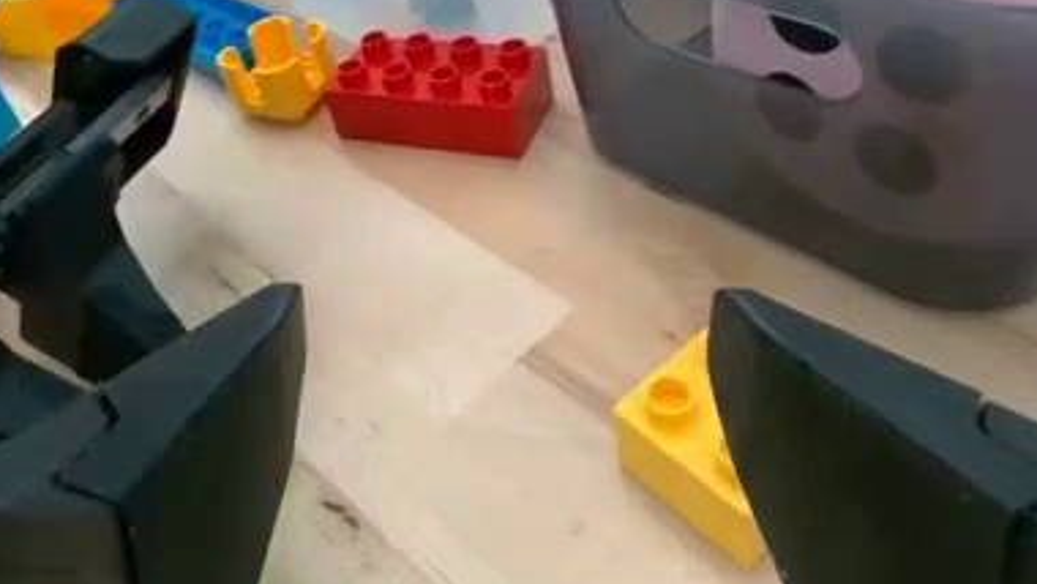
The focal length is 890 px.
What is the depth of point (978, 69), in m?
0.147
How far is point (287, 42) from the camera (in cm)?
30.8
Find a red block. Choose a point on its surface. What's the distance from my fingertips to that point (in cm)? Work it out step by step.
Where the fingertips would meet: at (513, 321), depth ≈ 10.9 cm
Red block: at (429, 94), depth ≈ 26.9 cm
Ahead = object depth - fingertip depth = 26.9 - 10.9 = 16.0 cm
Right of the fingertips ≈ -1.0 cm
Down from the fingertips ≈ -4.1 cm
Distance = sqrt(ahead^2 + right^2 + down^2) = sqrt(16.0^2 + (-1.0)^2 + (-4.1)^2) = 16.5 cm
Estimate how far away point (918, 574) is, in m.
0.069
